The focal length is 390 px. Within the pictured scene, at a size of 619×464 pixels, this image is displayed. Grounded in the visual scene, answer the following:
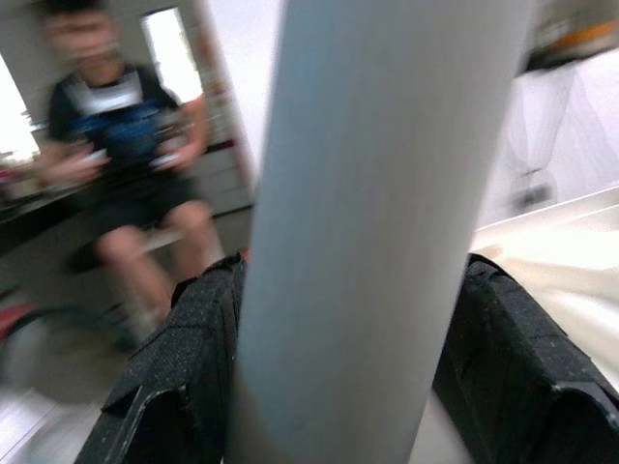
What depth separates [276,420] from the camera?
6.2cm

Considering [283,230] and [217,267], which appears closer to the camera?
[283,230]

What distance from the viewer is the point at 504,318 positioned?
67mm

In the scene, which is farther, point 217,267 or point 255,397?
point 217,267

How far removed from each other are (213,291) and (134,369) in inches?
0.77

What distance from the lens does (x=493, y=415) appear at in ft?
0.224

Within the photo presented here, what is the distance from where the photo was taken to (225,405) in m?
0.069

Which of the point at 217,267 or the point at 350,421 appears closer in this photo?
the point at 350,421

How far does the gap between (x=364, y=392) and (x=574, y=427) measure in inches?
1.19

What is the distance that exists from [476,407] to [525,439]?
1.2 cm

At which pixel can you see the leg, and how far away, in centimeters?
[376, 221], 5.1 centimeters

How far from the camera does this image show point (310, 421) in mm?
61

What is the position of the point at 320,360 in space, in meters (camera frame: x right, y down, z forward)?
(0.002, 0.020, 0.057)

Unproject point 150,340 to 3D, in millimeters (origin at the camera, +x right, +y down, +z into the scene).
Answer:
(-28, 20, 69)

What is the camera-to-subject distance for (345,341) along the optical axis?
56mm

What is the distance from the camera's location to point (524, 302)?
0.071 meters

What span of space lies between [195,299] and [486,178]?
55 millimetres

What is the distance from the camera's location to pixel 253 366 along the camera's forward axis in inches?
2.40

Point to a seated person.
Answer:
(125,174)
